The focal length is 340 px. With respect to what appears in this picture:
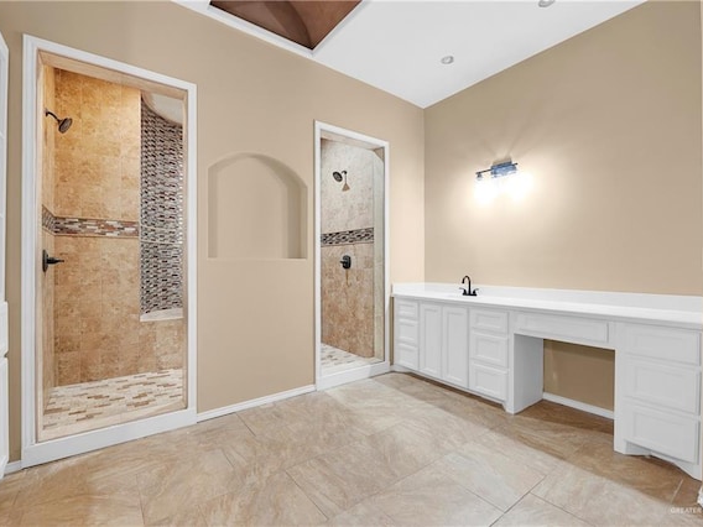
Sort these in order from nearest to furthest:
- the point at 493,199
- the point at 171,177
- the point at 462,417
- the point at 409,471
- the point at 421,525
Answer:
the point at 421,525
the point at 409,471
the point at 462,417
the point at 493,199
the point at 171,177

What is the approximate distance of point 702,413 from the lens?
1719 millimetres

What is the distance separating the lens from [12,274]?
1830mm

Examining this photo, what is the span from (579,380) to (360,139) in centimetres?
284

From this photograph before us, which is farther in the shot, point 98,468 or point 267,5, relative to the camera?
point 267,5

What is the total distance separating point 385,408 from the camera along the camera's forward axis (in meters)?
2.70

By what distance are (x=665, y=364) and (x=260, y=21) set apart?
11.9 ft

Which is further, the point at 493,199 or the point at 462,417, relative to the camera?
the point at 493,199

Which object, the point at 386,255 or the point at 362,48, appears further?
the point at 386,255

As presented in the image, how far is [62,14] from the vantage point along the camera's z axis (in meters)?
1.97

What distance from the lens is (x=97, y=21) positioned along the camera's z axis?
208 centimetres

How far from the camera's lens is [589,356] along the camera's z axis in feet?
8.73

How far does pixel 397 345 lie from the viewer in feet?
11.6

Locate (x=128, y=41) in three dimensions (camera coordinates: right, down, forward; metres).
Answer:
(-1.46, -1.45, 2.19)

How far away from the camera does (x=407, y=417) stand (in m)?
2.54

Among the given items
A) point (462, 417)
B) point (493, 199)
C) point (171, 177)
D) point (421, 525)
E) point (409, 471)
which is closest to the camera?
point (421, 525)

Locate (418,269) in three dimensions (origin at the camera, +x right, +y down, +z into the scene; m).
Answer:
(0.77, 0.06, 3.89)

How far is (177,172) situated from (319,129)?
6.71ft

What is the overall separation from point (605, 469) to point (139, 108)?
479cm

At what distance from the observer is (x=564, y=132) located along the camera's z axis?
9.18ft

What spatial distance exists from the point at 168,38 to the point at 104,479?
2.77 metres

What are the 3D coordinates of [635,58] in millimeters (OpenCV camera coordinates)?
(1999, -1444, 2436)

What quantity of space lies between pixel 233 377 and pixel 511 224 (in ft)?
8.96
